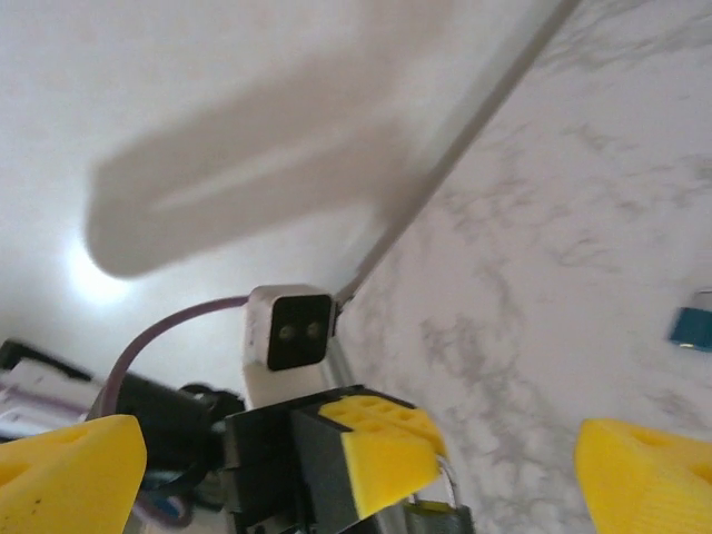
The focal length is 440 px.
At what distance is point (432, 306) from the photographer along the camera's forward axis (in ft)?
1.654

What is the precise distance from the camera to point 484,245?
48.3 centimetres

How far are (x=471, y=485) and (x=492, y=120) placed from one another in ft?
1.500

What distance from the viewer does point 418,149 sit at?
669mm

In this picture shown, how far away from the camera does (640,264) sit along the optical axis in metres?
0.334

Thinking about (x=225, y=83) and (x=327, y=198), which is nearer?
(x=225, y=83)

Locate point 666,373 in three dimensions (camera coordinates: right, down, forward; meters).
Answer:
(0.204, 0.067, 0.284)

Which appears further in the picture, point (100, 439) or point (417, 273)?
point (417, 273)

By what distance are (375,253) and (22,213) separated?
49.0 centimetres

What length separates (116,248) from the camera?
1.977 feet

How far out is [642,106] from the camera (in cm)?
40.4

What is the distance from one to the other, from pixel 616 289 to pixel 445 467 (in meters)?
0.240

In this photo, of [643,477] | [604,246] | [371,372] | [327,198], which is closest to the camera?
[643,477]

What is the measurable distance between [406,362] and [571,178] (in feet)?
0.840

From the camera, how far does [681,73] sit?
1.269 feet

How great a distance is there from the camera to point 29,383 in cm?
39.8

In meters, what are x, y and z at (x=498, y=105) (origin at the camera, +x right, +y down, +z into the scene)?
(0.199, -0.231, 0.607)

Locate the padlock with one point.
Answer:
(436, 520)
